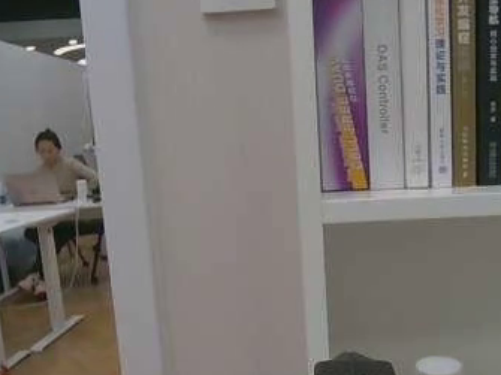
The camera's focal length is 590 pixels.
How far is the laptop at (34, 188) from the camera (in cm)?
401.4
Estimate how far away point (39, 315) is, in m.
3.725
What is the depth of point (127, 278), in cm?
71.9
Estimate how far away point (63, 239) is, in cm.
430.4
